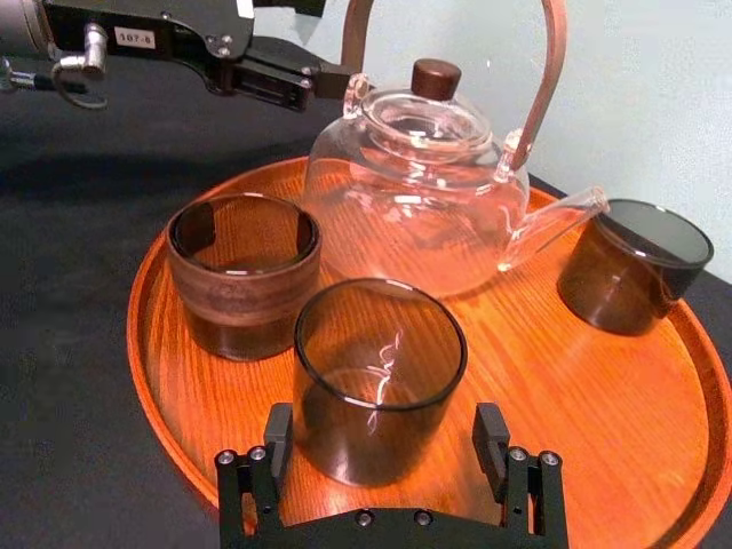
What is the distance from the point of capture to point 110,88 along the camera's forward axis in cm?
48.1

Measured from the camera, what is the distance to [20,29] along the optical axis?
20.9 cm

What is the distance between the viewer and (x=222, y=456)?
0.493 feet

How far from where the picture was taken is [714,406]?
233 millimetres

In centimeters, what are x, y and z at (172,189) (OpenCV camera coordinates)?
(-15.2, -7.1, 34.6)

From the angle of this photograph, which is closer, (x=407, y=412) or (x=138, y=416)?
(x=407, y=412)

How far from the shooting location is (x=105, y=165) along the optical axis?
361 mm

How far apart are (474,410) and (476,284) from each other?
0.080 metres

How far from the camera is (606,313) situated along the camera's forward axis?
27.3 centimetres

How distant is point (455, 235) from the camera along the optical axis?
0.814ft

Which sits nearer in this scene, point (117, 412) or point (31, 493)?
point (31, 493)

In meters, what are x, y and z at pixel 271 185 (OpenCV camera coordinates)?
(-0.077, -0.076, 0.358)

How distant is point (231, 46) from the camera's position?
0.748 feet

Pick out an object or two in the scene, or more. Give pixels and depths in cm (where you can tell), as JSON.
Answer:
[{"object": "clear glass teapot", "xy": [412, 189]}, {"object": "clear smoky glass", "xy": [381, 379]}, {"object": "round orange-brown tray", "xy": [172, 399], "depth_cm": 20.4}]

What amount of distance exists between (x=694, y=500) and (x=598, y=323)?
10.8 centimetres

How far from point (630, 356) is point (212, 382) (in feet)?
0.767

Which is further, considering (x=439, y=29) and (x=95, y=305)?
(x=439, y=29)

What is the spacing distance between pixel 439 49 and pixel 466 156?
32.9cm
